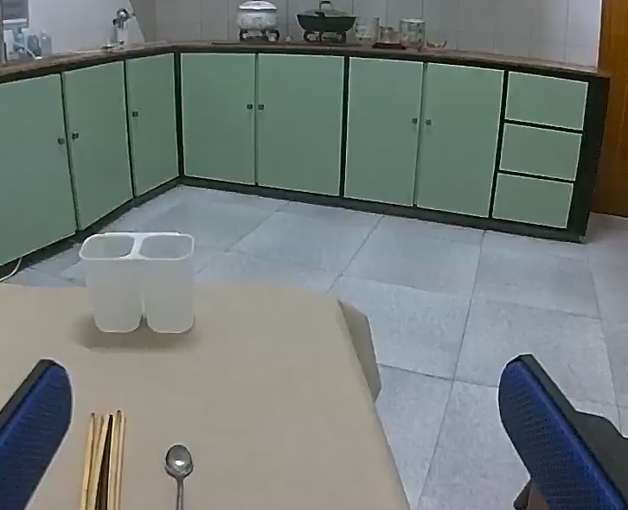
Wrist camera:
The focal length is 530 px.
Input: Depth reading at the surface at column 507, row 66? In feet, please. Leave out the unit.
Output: 6.9
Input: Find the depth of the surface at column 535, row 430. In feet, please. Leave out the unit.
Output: 0.3
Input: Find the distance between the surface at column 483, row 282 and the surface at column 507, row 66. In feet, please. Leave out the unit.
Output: 3.1
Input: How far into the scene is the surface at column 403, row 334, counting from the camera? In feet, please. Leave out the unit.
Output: 5.4
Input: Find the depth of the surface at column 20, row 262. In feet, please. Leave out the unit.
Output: 6.3
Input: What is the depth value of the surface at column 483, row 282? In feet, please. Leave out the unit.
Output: 6.4
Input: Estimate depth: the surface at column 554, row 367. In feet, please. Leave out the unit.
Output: 4.8
